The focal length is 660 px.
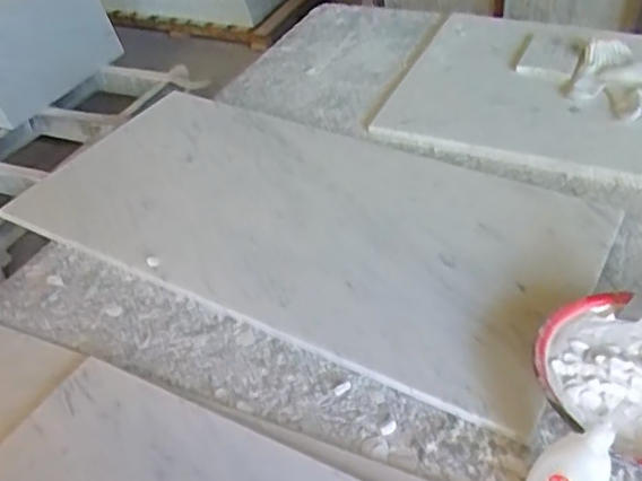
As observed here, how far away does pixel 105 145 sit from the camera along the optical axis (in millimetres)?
832

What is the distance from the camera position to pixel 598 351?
51.0 cm

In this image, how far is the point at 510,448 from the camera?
498mm

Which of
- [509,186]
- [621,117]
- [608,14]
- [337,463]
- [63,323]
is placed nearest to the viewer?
[337,463]

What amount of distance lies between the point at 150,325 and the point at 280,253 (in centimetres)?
13.8

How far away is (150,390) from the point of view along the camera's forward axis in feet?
1.770

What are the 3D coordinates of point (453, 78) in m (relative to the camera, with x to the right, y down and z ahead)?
(0.182, -0.223, 0.913)

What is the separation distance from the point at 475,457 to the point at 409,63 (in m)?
0.628

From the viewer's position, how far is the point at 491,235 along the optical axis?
2.128ft

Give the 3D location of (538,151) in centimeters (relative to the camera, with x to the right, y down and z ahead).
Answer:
(25.6, -10.4, 78.1)

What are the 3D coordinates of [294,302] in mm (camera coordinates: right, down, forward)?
(-24, 56, 604)

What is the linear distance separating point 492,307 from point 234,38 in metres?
2.062

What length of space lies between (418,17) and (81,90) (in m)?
1.273

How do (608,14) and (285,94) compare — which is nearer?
(285,94)

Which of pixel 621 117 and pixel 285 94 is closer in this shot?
pixel 621 117

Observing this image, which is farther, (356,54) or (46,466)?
(356,54)

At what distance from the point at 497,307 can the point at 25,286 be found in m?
0.454

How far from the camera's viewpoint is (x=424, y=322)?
0.574 metres

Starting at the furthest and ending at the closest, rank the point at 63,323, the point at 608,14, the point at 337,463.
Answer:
1. the point at 608,14
2. the point at 63,323
3. the point at 337,463

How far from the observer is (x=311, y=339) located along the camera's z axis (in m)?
0.582

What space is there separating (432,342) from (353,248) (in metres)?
0.121

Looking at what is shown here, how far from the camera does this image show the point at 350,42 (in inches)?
40.45

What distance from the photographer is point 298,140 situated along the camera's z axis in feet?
2.634
